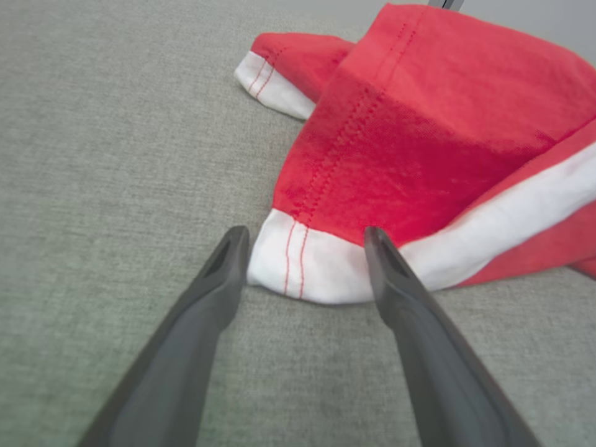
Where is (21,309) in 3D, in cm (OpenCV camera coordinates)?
(-7.8, 2.4, 8.6)

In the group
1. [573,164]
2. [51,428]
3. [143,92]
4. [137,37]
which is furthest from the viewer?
[137,37]

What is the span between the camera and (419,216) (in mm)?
114

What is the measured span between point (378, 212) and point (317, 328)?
0.05 metres

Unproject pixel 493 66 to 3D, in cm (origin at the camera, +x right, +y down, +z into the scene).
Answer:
(7.9, -6.4, 11.4)

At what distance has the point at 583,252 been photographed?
0.375 feet

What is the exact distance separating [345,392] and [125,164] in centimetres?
11.2

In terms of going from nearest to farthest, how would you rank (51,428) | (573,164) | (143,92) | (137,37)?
1. (51,428)
2. (573,164)
3. (143,92)
4. (137,37)

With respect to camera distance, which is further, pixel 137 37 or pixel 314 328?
pixel 137 37

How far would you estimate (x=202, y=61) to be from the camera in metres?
0.17

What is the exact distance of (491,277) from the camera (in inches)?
4.33

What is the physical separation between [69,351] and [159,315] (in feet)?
0.08

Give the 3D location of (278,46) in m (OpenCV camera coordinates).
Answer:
(-0.009, -0.084, 0.141)

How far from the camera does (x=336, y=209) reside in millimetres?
111

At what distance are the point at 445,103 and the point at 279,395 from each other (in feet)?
0.37

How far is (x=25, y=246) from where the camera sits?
9.6 centimetres

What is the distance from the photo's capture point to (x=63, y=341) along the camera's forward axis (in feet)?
0.28

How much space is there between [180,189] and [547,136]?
0.459 feet

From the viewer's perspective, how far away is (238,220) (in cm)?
11.2

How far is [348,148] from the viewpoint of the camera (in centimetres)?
10.6

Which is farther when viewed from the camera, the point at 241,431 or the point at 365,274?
the point at 365,274

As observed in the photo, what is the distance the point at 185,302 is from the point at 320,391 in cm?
4.7

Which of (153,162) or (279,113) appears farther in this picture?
(279,113)
